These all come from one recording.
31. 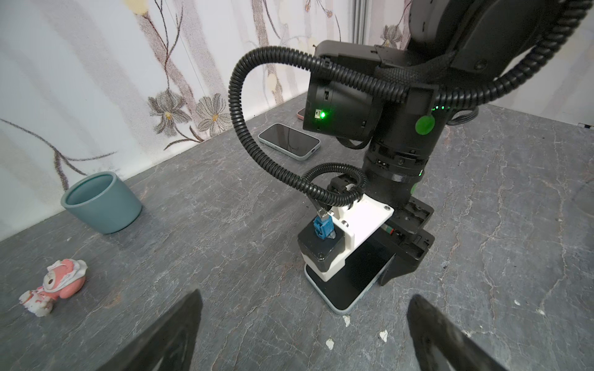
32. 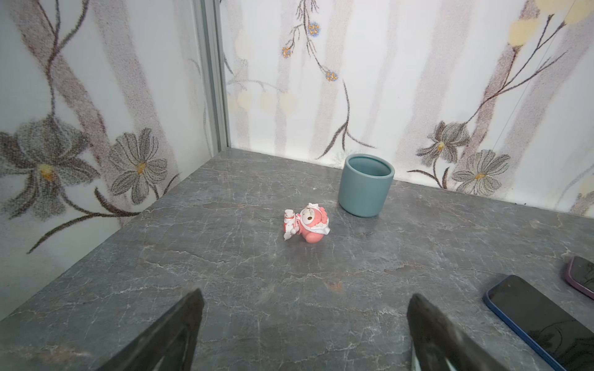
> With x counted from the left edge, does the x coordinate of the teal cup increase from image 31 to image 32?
Yes.
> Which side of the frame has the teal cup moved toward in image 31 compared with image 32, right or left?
Left.
